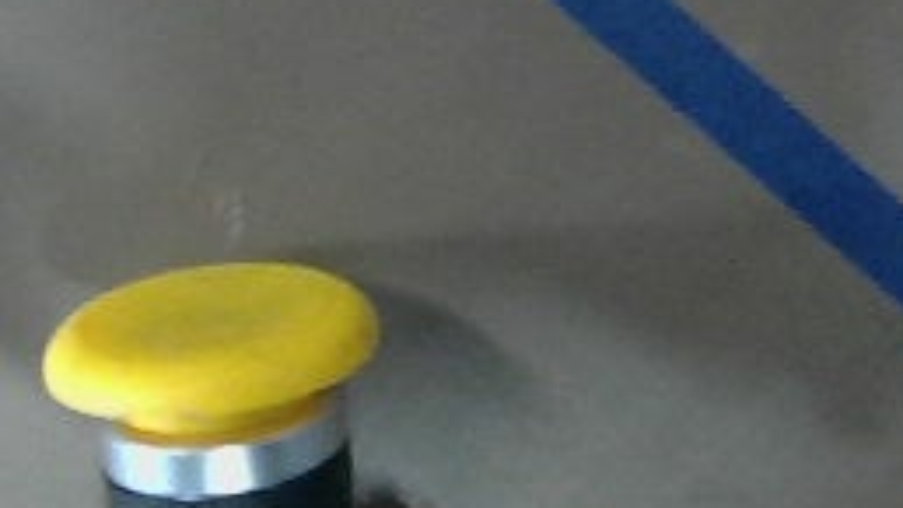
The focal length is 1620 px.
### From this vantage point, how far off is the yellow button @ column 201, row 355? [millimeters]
The yellow button @ column 201, row 355 has a depth from the camera of 193 mm.

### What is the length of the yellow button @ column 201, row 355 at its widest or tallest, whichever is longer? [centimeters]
The true length of the yellow button @ column 201, row 355, not its pixel size, is 4.1 cm.

